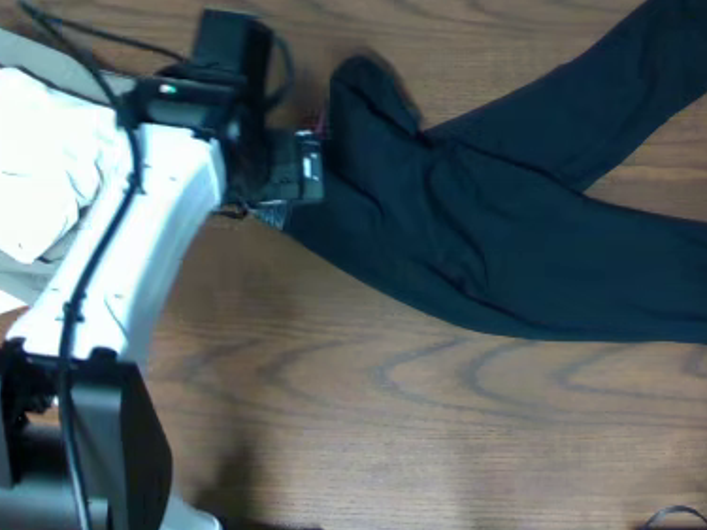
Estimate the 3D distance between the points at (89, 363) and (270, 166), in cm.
33.2
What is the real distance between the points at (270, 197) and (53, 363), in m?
0.330
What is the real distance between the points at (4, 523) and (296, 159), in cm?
38.7
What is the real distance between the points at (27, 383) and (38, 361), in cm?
3.1
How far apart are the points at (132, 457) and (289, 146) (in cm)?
36.9
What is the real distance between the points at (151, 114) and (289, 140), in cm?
20.4
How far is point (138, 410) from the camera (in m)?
0.446
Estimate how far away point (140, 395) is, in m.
0.446
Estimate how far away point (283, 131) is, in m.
0.759
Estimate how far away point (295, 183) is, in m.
0.753
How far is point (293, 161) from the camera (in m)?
0.756
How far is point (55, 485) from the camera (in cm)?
45.4
